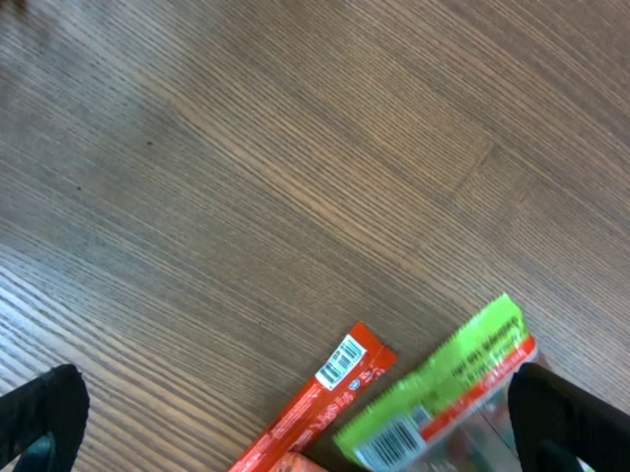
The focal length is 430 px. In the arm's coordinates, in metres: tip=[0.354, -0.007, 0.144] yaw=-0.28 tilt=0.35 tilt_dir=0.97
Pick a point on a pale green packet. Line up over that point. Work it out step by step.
Pale green packet: at (423, 407)
Going straight down, the gripper lands at: (269, 261)
Error right in the image ≈ 0.099 m
Error up in the image ≈ -0.097 m
Image right, in the arm's axes = (cos(yaw), sin(yaw)) = (cos(-0.28), sin(-0.28)) = (0.961, -0.276)
Image up, in the arm's axes = (-sin(yaw), cos(yaw)) = (0.276, 0.961)
Move = error right × image right + error up × image up = 0.099 × (0.961, -0.276) + (-0.097) × (0.276, 0.961) = (0.068, -0.121) m
Target = tip + move = (0.354, -0.007) + (0.068, -0.121) = (0.422, -0.128) m
Length of the move = √(0.068² + (-0.121)²) = 0.139 m
Lined up before moving (within 0.02 m)? 0.139 ≥ 0.02, so no
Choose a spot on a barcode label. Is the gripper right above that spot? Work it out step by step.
Barcode label: at (347, 355)
Going straight down, the gripper lands at: (269, 261)
Error right in the image ≈ 0.046 m
Error up in the image ≈ -0.058 m
Image right, in the arm's axes = (cos(yaw), sin(yaw)) = (cos(-0.28), sin(-0.28)) = (0.961, -0.276)
Image up, in the arm's axes = (-sin(yaw), cos(yaw)) = (0.276, 0.961)
Move = error right × image right + error up × image up = 0.046 × (0.961, -0.276) + (-0.058) × (0.276, 0.961) = (0.028, -0.068) m
Target = tip + move = (0.354, -0.007) + (0.028, -0.068) = (0.382, -0.075) m
Length of the move = √(0.028² + (-0.068)²) = 0.074 m
Lined up (within 0.02 m)? 0.074 ≥ 0.02, so no
